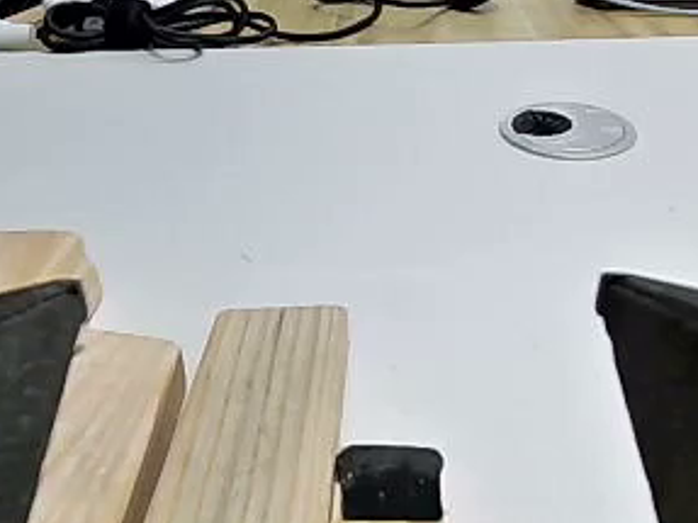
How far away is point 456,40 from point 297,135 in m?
0.187

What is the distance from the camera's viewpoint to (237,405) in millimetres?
170

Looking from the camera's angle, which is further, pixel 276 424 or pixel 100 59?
pixel 100 59

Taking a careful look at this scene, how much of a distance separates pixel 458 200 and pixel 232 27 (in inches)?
9.73

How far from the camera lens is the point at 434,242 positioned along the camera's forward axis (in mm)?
260

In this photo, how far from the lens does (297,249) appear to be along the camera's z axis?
25.8 centimetres

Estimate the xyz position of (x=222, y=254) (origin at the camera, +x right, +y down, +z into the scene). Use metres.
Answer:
(-0.044, -0.003, 0.257)

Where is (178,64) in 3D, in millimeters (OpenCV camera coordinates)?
(-98, -113, 419)

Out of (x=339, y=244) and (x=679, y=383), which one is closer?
(x=679, y=383)

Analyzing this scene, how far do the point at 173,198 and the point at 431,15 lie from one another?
0.296 metres

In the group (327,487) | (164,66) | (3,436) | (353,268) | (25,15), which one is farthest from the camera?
(25,15)

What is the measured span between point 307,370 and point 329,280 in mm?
67

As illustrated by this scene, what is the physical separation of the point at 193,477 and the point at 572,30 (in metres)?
0.420

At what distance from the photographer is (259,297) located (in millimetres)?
235

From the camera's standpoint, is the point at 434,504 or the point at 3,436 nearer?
the point at 3,436

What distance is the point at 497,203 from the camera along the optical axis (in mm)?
282

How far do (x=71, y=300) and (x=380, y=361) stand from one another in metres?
0.126

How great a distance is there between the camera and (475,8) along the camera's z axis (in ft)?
1.731

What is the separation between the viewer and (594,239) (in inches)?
10.21

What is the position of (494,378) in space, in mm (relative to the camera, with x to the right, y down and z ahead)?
(40, 32, 203)

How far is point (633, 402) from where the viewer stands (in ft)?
0.300

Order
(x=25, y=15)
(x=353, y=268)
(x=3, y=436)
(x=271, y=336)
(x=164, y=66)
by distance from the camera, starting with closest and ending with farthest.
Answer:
(x=3, y=436)
(x=271, y=336)
(x=353, y=268)
(x=164, y=66)
(x=25, y=15)

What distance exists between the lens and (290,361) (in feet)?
0.597
